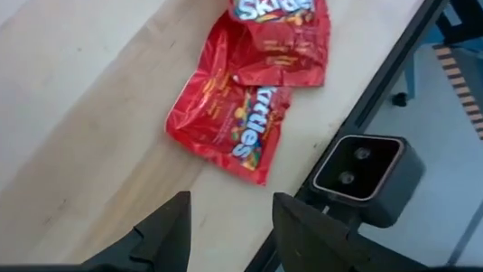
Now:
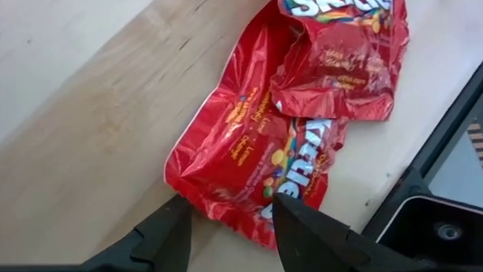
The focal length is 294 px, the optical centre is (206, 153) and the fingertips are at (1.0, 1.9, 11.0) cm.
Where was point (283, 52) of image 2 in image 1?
[235, 44]
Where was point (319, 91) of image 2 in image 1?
[264, 68]
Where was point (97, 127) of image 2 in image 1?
[122, 100]
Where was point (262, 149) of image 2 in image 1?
[227, 108]
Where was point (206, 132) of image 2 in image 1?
[190, 100]
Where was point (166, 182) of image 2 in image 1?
[167, 132]
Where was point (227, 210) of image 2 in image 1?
[209, 150]
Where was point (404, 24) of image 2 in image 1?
[326, 17]
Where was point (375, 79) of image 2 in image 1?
[305, 57]
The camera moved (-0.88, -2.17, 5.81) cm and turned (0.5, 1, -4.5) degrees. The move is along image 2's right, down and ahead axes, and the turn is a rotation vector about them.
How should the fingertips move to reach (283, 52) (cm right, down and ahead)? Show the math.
Same point in image 1: (235, 44)
Lens distortion: small
Without the rotation = (235, 44) rotated by (-0.5, -1, 4.5) degrees = (238, 49)
Disparity in x = 238 - 283 = -45 px
Pixels from centre = 238 - 206 = 32 px
Depth = (focal length × move right - pixels from centre × move ahead) / disparity = (294 × (-0.88) - 32 × 5.81) / (-45) = (-258.72 - 185.92) / (-45) = -444.64 / (-45) = 9.9 cm
Right of the camera = (x - centre x) × depth / focal length = (283 - 206) × 9.9 / 294 = 2.6 cm
Down from the camera = (y - centre y) × depth / focal length = (52 - 153) × 9.9 / 294 = -3.4 cm
Offset = (right, down, depth) - fingertips = (2.6, -3.4, 9.9) - (1.0, 1.9, 11.0) = (1.6, -5.3, -1.1) cm
Would the fingertips close on that exact spot? no
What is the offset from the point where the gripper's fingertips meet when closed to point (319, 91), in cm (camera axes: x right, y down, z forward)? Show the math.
Same point in image 1: (264, 68)
Lens distortion: small
Without the rotation = (264, 68) rotated by (-0.5, -1, 4.5) degrees = (265, 76)
Disparity in x = 265 - 319 = -54 px
Pixels from centre = 265 - 206 = 59 px
Depth = (focal length × move right - pixels from centre × move ahead) / disparity = (294 × (-0.88) - 59 × 5.81) / (-54) = (-258.72 - 342.79) / (-54) = -601.51 / (-54) = 11.1 cm
Right of the camera = (x - centre x) × depth / focal length = (319 - 206) × 11.1 / 294 = 4.3 cm
Down from the camera = (y - centre y) × depth / focal length = (91 - 153) × 11.1 / 294 = -2.3 cm
Offset = (right, down, depth) - fingertips = (4.3, -2.3, 11.1) - (1.0, 1.9, 11.0) = (3.3, -4.2, 0.1) cm
Would the fingertips close on that exact spot? no
